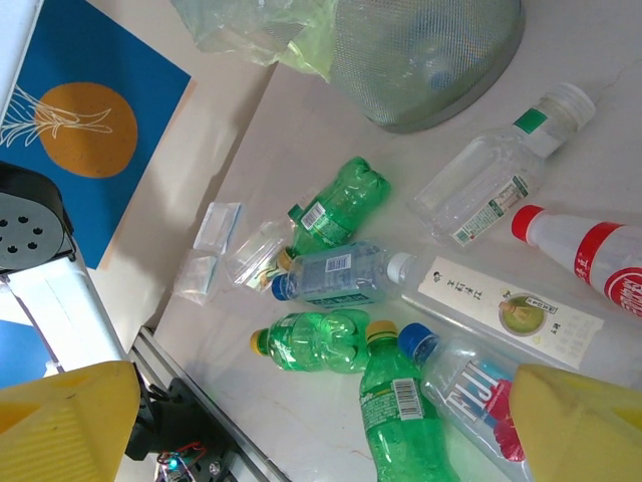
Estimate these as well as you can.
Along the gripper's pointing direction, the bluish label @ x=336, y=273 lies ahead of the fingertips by 0.269 m.
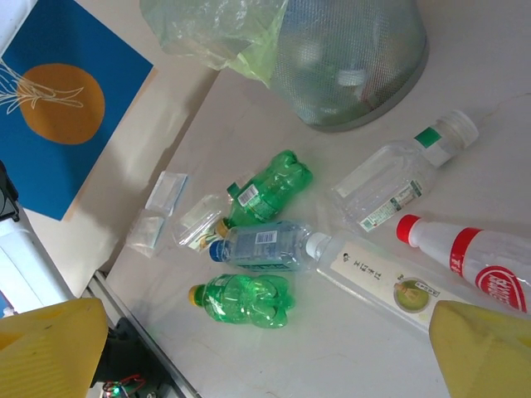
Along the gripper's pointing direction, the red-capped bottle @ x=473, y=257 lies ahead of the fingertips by 0.147 m.
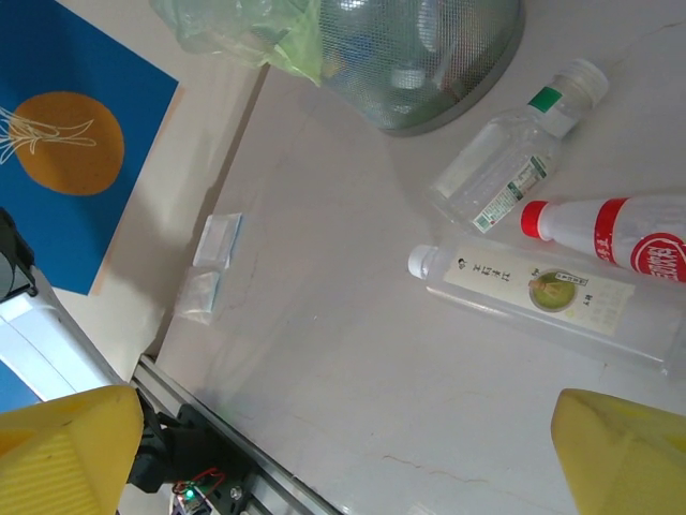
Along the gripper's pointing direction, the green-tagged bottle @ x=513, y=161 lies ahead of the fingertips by 0.270 m.
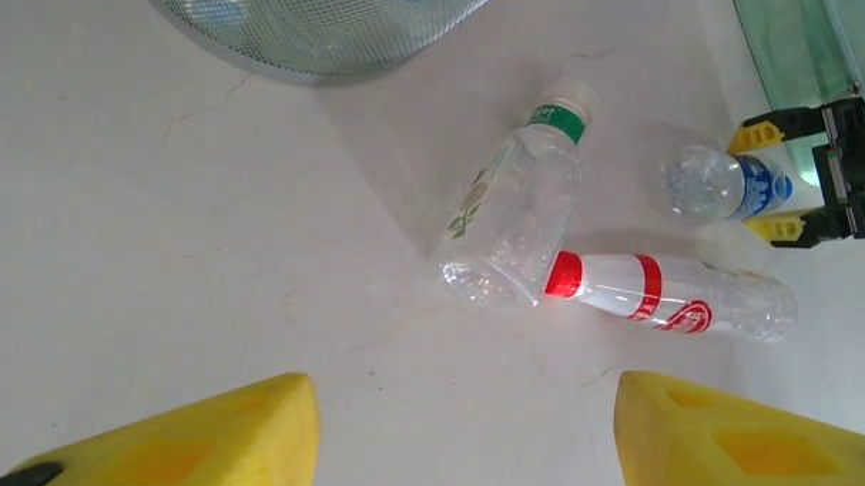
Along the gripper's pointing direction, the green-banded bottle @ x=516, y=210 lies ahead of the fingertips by 0.223 m.
